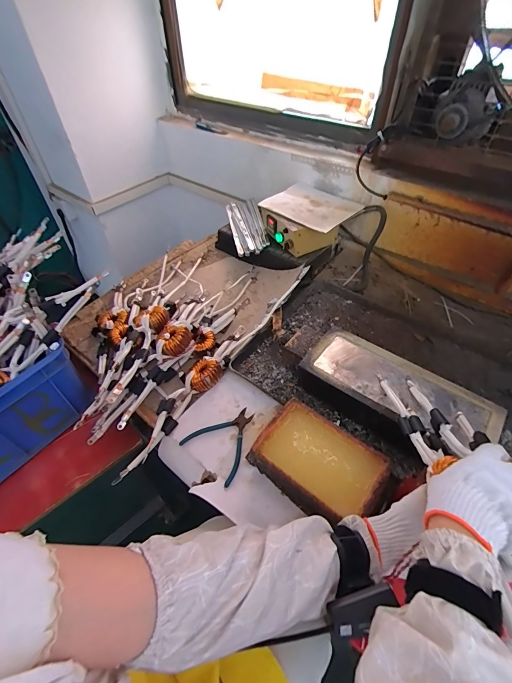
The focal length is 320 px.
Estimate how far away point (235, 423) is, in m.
0.614
